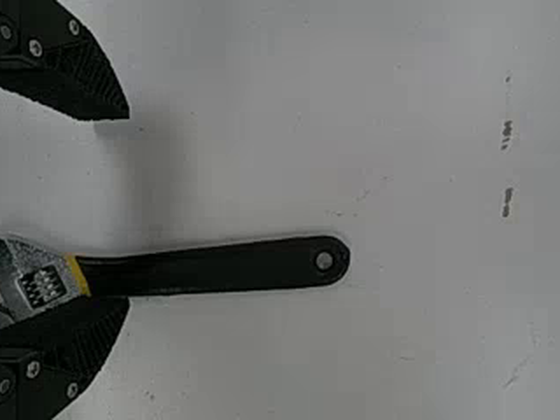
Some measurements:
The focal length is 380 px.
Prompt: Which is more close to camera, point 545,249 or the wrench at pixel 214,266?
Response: Between the wrench at pixel 214,266 and point 545,249, the nearer to the camera turns out to be the wrench at pixel 214,266.

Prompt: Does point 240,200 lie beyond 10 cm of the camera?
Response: yes

